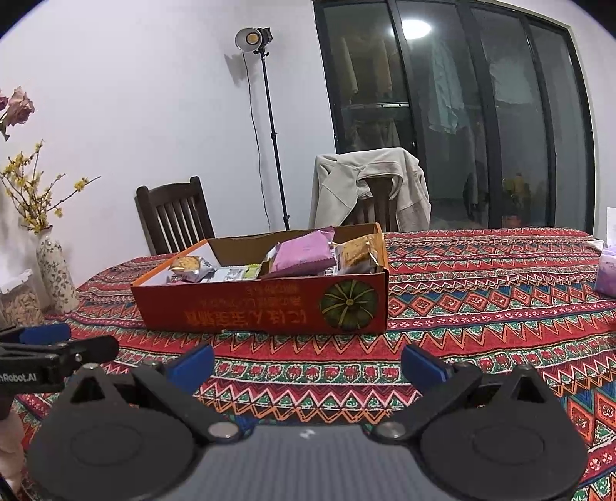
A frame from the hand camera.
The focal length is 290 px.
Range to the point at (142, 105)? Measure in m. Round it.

Roughly 0.81 metres

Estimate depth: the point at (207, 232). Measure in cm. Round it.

Roughly 123 centimetres

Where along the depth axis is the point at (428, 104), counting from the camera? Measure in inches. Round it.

Roughly 68 inches

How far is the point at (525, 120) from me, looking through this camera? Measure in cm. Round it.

Roughly 147 centimetres

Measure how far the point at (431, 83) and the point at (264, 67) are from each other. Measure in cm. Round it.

Roughly 123 centimetres

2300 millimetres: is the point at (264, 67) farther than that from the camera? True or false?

False

